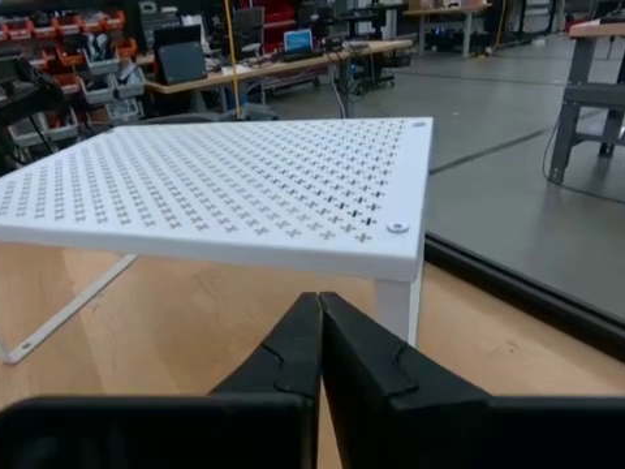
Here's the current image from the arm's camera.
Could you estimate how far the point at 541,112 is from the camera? 149.7 inches.
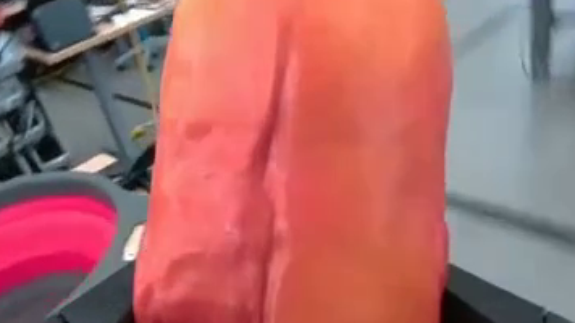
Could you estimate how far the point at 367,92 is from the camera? 2.9 inches.
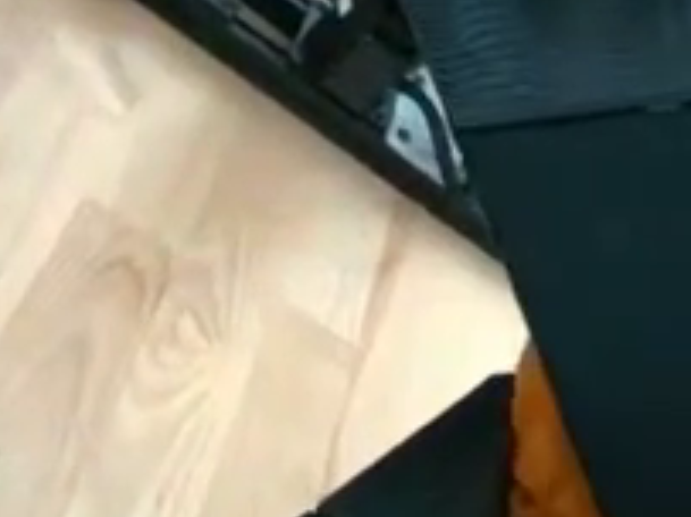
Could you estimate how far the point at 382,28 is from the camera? 22.5 inches.
